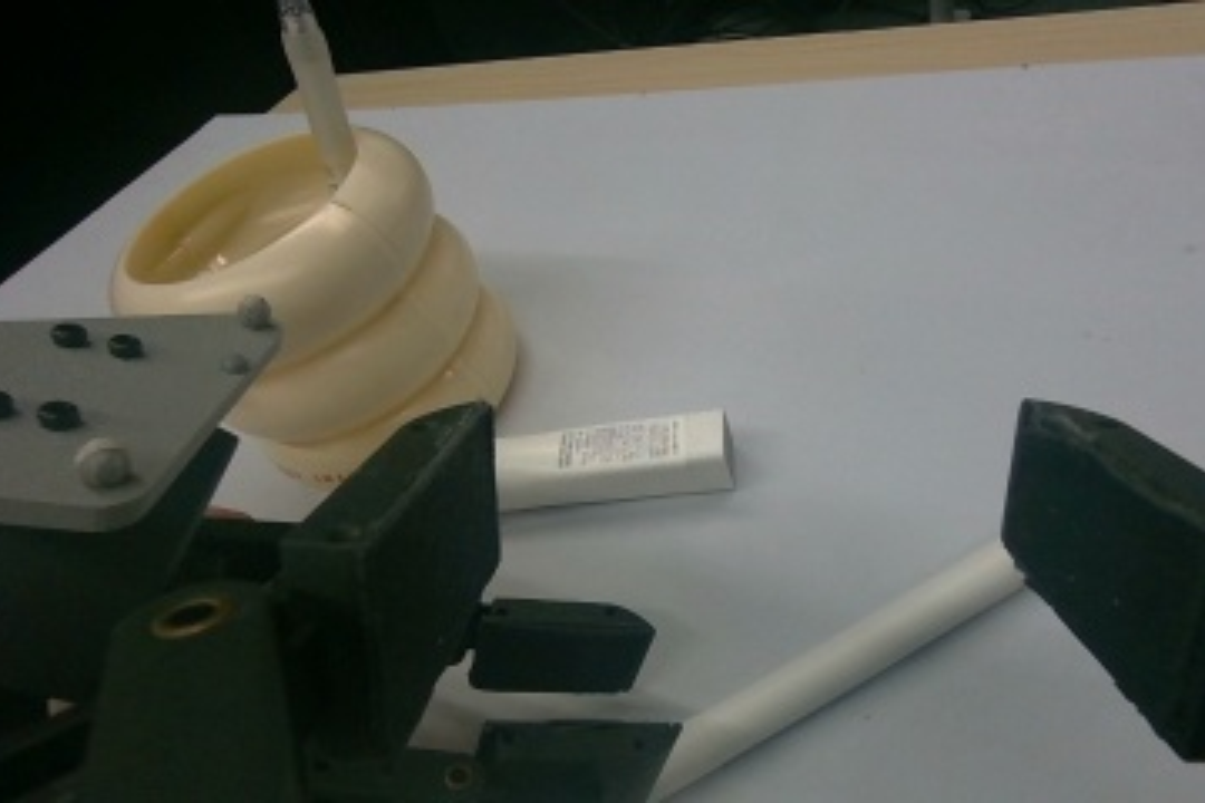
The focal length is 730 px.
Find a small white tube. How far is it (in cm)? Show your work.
Position in the image: (614, 460)
Opposite edges: (610, 423), (618, 500)
Apparent size = √((618 − 610)² + (500 − 423)²) = 77 px
Actual size ≈ 2.4 cm
Distance = focal length × actual size / apparent size = 730 × 2.4 / 77 = 22.8 cm
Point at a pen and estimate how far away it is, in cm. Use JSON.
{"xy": [302, 41], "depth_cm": 20.7}
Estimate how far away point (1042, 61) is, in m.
0.365
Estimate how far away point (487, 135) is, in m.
0.435
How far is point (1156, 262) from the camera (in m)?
0.240
